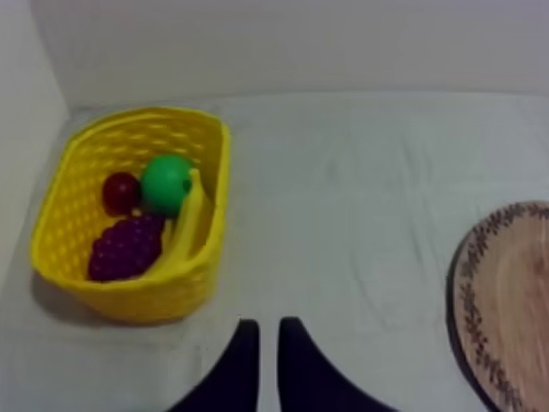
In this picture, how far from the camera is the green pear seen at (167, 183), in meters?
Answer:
0.459 meters
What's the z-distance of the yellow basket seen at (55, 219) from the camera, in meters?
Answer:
0.390 meters
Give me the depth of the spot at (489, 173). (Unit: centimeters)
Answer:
51.6 centimeters
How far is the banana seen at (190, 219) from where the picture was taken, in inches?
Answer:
17.1 inches
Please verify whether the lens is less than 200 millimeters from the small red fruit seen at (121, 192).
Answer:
no
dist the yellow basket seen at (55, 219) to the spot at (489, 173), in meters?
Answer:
0.529 meters
